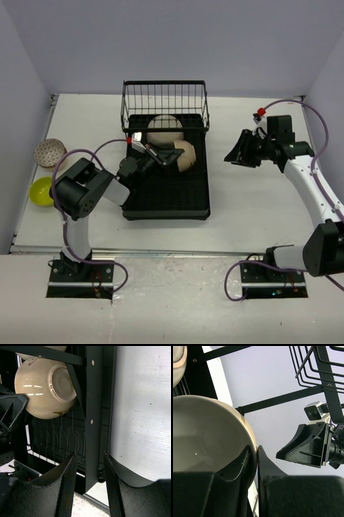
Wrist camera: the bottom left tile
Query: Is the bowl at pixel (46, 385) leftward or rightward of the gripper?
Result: Left.
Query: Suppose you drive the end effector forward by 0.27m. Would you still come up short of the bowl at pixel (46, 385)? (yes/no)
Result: No.
